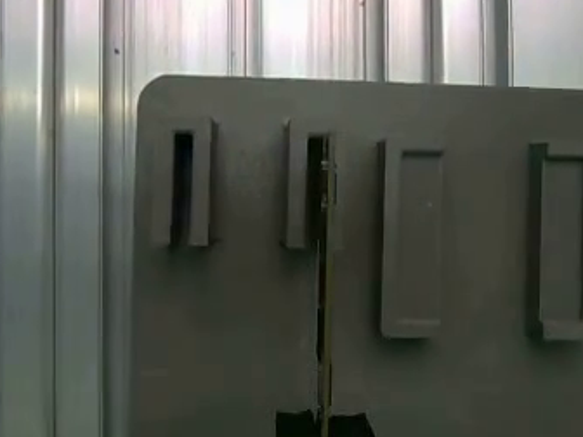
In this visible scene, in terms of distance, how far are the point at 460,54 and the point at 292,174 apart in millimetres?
71

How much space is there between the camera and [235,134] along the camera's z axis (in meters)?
0.205

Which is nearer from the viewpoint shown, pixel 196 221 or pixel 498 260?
pixel 196 221

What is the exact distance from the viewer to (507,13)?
215mm

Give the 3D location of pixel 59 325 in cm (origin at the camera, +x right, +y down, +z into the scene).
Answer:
(-7.1, 3.3, 21.2)

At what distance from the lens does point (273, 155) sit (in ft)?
0.672

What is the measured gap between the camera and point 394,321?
198mm

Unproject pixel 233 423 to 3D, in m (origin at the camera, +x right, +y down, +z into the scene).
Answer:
(-0.017, 0.061, 0.208)

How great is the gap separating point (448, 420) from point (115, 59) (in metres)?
0.150

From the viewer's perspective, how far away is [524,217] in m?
0.209

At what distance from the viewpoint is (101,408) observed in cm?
21.3

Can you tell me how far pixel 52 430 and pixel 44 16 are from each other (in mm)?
128

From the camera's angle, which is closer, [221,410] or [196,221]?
[196,221]

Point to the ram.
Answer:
(323,276)

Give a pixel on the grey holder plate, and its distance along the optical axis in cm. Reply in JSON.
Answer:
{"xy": [472, 413], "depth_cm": 21.1}

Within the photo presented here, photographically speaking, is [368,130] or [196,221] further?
[368,130]

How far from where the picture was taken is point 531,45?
0.709 ft

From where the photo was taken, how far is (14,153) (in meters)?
0.209

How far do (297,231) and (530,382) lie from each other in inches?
3.43
